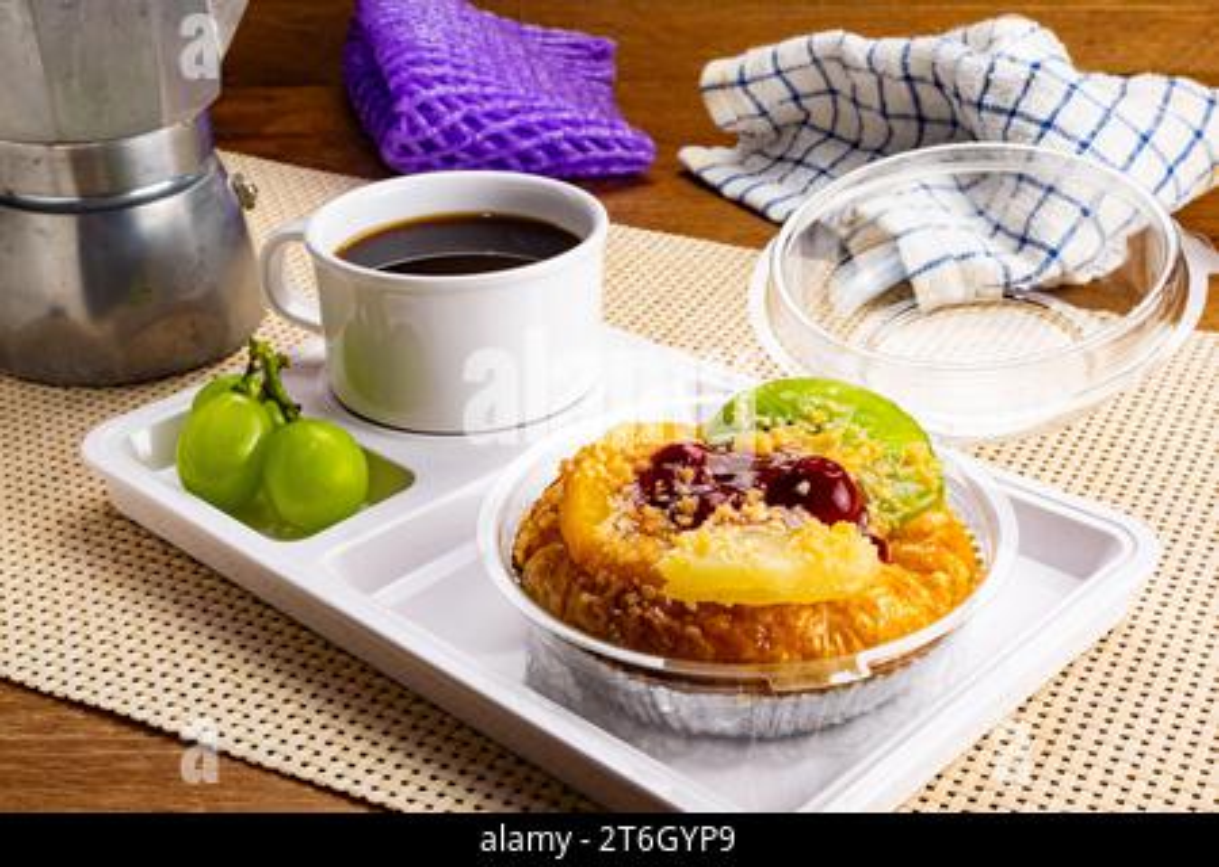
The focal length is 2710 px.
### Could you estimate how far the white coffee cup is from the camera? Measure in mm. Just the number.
760

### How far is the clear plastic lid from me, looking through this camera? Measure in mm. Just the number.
876

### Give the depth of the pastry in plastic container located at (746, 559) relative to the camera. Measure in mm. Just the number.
631

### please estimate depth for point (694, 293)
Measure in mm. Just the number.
907

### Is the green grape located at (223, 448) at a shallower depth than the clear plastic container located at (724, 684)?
No.

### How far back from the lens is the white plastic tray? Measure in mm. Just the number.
698

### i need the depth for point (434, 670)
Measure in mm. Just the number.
667

